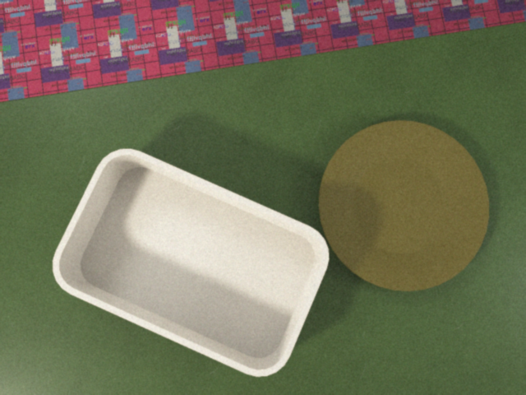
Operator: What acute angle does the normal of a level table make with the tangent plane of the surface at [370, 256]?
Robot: 70 deg.
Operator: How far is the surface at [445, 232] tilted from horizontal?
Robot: 20 deg.
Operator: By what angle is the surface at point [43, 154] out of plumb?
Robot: 90 deg.
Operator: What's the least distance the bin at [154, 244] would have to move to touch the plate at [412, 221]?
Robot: 1 cm.
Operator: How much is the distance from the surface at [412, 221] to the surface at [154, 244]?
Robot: 31 cm.
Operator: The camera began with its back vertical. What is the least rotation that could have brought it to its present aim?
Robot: 82 deg.
